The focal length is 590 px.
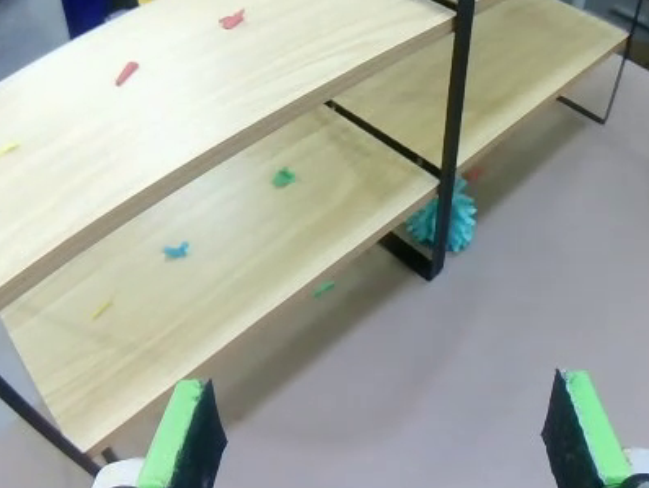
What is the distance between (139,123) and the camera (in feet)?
1.244

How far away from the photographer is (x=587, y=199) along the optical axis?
32.99 inches

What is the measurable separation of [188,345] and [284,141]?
282 millimetres

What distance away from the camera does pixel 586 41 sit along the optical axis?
33.90 inches

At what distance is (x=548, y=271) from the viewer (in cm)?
74.4

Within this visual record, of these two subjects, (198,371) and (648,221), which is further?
(648,221)

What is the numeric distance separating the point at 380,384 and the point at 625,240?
1.409 feet

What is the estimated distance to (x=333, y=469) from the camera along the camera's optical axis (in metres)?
0.566

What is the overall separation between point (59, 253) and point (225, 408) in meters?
0.349

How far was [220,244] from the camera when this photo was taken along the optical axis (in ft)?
1.846

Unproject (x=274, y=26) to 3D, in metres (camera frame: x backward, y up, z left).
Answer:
(-0.468, 0.179, 0.043)

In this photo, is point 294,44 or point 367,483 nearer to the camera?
point 294,44

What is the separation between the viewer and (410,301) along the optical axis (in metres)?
0.713

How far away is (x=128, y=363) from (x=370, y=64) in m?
0.309

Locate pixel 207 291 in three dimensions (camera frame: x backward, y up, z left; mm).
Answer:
(-522, -42, 105)

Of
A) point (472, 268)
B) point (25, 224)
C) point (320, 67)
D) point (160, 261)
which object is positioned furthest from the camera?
point (472, 268)

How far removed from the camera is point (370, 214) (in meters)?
0.584

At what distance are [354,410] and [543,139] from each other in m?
0.589

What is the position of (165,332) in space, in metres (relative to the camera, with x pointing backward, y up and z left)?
(-0.491, -0.075, 0.136)

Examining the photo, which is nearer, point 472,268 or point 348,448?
point 348,448

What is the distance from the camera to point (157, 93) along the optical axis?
1.322 feet

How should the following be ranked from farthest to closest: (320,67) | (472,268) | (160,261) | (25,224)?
(472,268) > (160,261) > (320,67) > (25,224)

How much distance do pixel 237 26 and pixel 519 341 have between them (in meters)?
0.470
